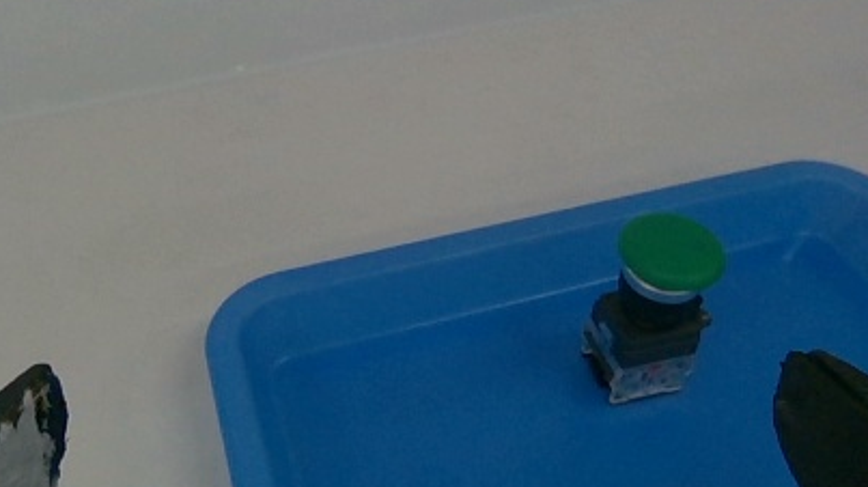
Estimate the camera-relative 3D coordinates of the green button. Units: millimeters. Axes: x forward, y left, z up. (311, -112, -21)
